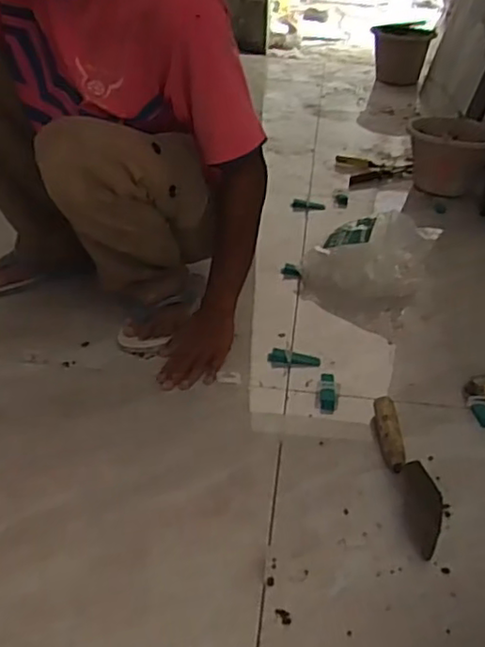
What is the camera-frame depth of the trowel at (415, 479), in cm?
90.2
